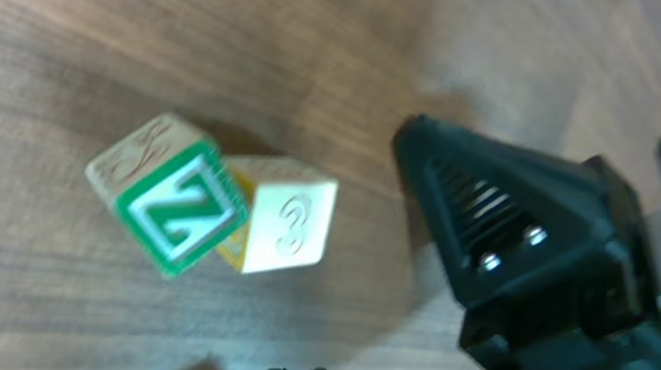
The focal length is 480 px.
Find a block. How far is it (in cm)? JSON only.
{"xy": [159, 178], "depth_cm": 11.9}
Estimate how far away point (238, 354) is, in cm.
20.0
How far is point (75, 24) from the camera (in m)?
0.122
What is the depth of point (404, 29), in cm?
18.1
